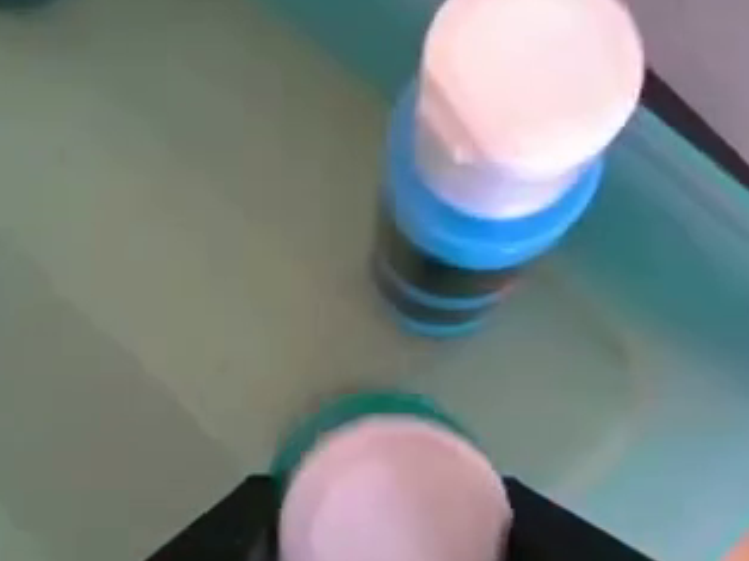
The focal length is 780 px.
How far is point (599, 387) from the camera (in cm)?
18.9
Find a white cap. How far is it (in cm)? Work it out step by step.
Pixel: (535, 46)
Edge pixels: (420, 77), (635, 103)
Span in pixels = √((635 - 420)² + (103 - 77)²) = 217 px
Physical span ≈ 2.6 cm
Depth = focal length × physical span / span in pixels = 780 × 2.6 / 217 = 9.3 cm
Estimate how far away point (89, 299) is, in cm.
19.6
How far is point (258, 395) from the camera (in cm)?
19.2
